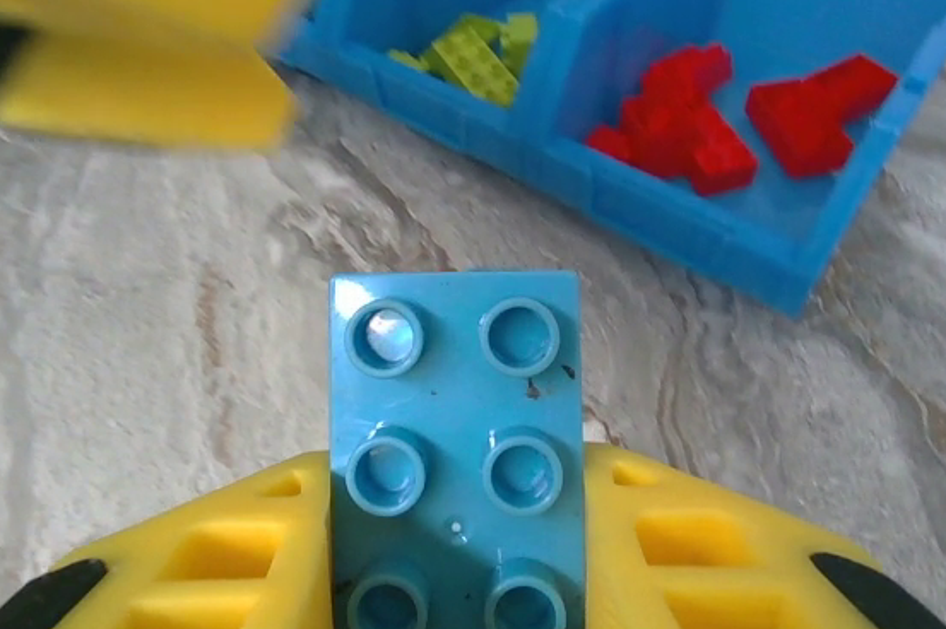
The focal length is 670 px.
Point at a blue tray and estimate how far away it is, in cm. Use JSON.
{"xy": [787, 282], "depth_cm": 29.2}
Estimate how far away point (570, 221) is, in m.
0.38
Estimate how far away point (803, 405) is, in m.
0.30
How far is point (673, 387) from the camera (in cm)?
31.2
